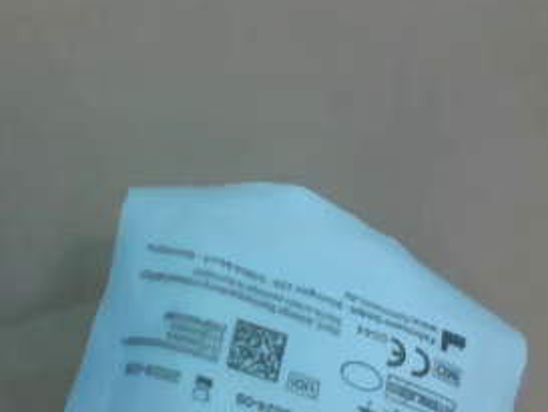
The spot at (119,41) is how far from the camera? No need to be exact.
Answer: 25 cm.
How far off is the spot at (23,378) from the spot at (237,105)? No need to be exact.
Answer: 7 cm.
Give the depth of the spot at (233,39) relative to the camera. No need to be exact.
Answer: 26 cm.
